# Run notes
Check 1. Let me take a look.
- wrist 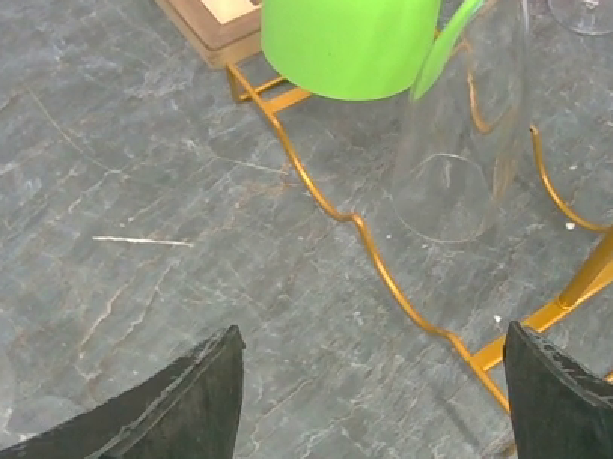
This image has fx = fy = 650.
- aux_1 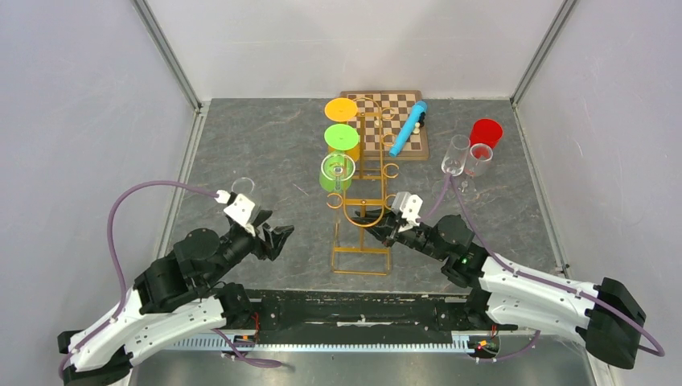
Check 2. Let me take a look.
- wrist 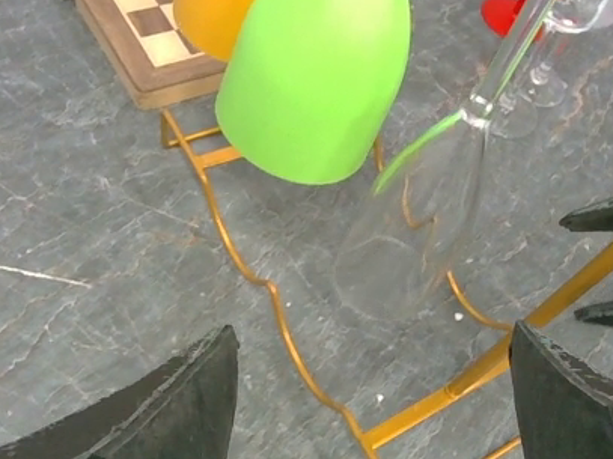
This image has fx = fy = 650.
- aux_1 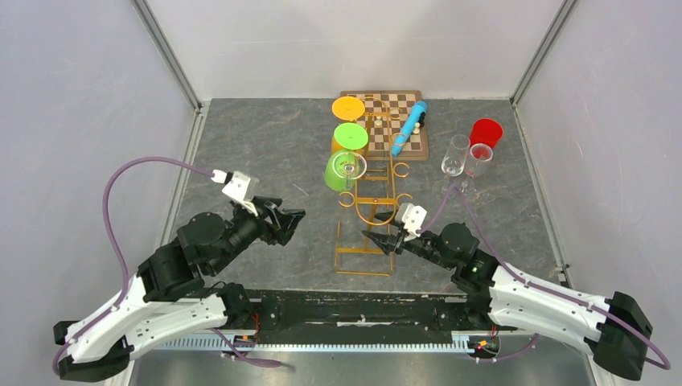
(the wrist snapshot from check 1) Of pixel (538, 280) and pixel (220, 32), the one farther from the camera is pixel (220, 32).
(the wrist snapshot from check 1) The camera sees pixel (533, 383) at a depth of 11.9 centimeters.
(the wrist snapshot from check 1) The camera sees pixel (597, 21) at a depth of 57.8 centimeters.
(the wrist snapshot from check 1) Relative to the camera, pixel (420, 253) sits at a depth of 46.2 centimeters.
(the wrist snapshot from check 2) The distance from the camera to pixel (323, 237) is 53.0 centimeters.
